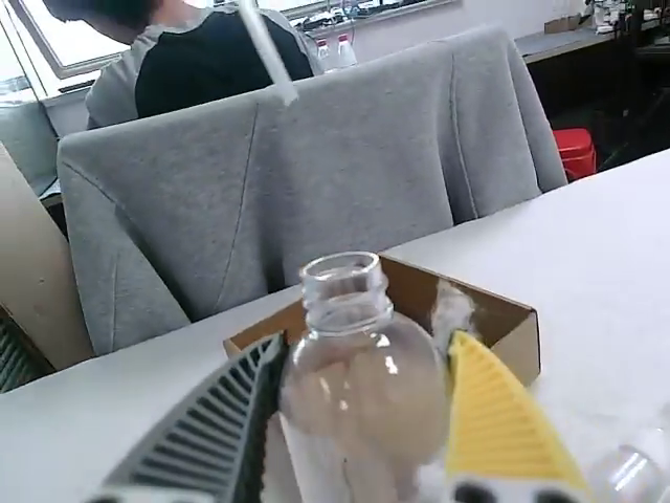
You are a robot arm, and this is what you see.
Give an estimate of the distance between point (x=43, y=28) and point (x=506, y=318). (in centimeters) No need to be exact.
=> 210 cm.
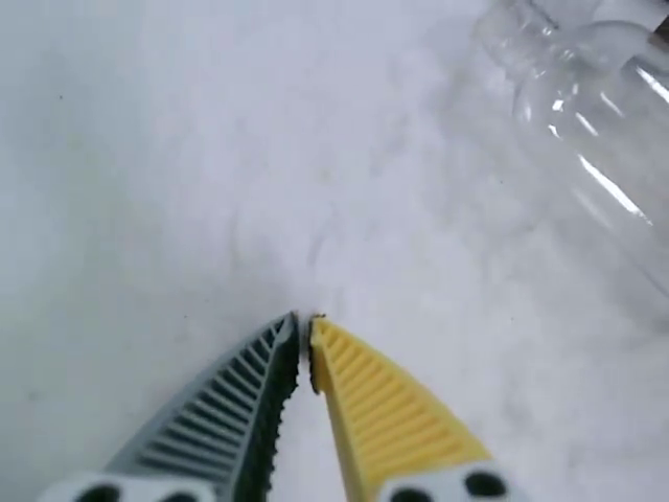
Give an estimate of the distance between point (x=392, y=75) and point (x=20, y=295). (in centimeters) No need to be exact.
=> 14 cm.
